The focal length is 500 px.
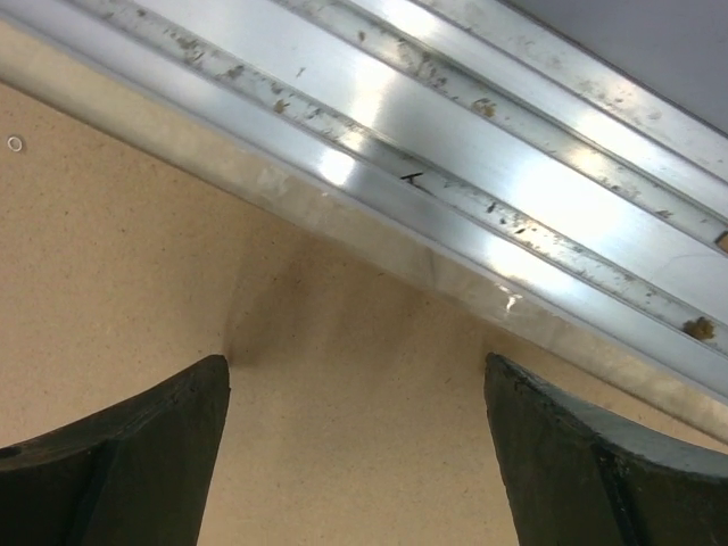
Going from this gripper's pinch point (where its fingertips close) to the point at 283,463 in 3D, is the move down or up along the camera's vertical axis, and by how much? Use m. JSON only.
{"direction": "down", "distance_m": 0.036}

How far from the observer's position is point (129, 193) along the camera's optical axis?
0.470 ft

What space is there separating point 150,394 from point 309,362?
58 millimetres

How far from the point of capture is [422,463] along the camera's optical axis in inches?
6.48

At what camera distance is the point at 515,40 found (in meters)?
0.147

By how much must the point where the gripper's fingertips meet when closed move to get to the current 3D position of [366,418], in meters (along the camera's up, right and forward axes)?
(-0.019, 0.003, 0.013)

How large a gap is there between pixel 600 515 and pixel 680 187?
123 mm

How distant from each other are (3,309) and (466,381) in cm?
14.9

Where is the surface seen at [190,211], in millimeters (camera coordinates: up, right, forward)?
(18, -51, 144)

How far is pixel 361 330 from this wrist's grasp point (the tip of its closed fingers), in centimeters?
1.2

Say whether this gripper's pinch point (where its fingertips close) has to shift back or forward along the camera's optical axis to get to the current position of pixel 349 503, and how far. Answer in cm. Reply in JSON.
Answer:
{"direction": "forward", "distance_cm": 2.2}

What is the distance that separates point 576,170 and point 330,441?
0.389 feet

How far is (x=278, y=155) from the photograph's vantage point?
0.157 m

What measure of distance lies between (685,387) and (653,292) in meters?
0.033

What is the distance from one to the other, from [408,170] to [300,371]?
0.240 feet

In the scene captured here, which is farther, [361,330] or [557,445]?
[361,330]

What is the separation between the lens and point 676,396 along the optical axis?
15.5 centimetres

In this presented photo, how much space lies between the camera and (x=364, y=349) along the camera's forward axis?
15.4cm

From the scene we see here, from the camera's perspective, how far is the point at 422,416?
16.0 centimetres

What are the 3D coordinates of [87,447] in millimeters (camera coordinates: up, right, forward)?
(-27, -42, 74)

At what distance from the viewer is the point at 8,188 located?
0.144m

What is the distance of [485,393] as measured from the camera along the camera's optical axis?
14.8cm

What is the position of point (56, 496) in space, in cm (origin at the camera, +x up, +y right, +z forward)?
(-2.9, -3.9, 6.2)

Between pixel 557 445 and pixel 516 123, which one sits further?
pixel 516 123
